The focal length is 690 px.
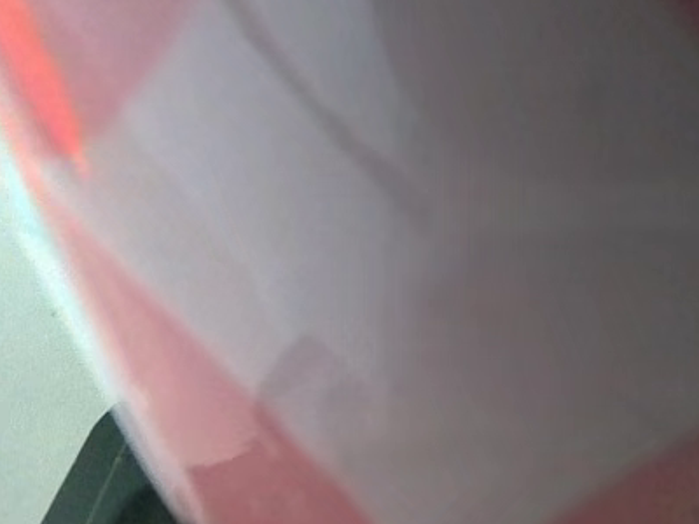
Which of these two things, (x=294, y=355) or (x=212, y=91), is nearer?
(x=294, y=355)

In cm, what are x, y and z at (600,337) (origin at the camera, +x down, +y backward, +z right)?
(1.0, -9.0, 3.4)

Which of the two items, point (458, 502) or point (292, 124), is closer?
point (458, 502)

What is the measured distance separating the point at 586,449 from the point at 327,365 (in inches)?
1.45

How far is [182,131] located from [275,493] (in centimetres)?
7.6

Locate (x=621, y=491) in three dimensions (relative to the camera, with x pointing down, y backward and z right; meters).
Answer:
(0.025, -0.073, 0.030)

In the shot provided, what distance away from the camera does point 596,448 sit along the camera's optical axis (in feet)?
0.265

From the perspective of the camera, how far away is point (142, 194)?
0.366 ft

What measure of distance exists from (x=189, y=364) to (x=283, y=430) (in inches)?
0.52

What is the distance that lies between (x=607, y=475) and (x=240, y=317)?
0.045m

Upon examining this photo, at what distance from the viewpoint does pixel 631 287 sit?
10.5 cm

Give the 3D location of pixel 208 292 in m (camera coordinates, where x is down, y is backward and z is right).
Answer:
(0.003, -0.073, -0.014)

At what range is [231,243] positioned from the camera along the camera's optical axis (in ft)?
0.249

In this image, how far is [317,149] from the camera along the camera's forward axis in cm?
12.0

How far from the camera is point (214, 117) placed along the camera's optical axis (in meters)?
0.120

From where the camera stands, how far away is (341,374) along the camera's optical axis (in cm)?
6.3

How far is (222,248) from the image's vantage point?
0.076 metres

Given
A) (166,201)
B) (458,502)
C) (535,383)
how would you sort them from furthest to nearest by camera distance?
1. (166,201)
2. (535,383)
3. (458,502)

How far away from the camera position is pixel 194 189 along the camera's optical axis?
10.9cm

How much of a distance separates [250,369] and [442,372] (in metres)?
0.018

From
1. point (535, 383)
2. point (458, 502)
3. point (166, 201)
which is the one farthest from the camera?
point (166, 201)

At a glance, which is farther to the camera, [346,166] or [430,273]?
[346,166]
